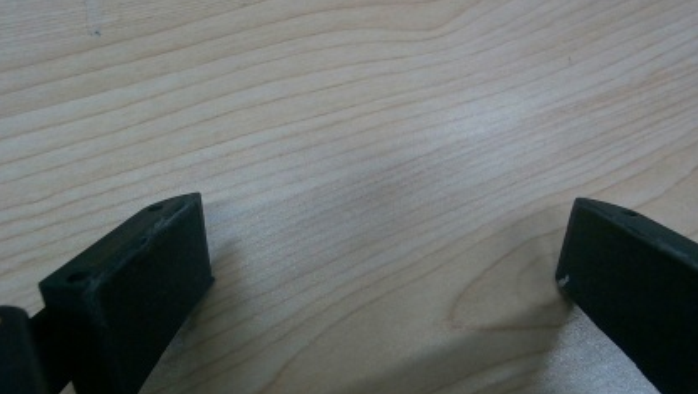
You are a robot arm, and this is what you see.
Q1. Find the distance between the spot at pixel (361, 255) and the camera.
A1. 9.7 centimeters.

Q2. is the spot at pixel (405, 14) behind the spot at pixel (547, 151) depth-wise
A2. Yes.

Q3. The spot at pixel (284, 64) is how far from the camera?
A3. 12.6 centimeters.

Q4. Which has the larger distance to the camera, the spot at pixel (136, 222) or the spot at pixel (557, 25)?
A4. The spot at pixel (557, 25).

